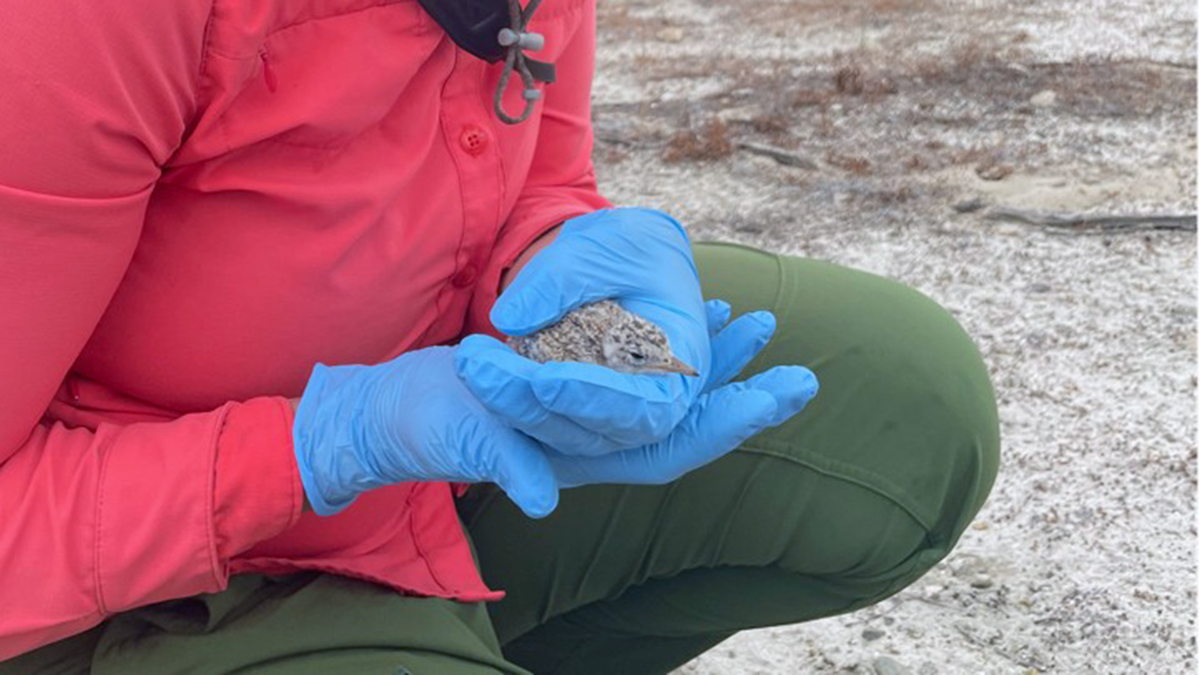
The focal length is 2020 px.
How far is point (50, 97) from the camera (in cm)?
83.3
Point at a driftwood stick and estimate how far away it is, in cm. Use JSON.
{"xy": [778, 155], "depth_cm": 217.1}
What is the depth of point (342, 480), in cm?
91.8
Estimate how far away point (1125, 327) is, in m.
1.690
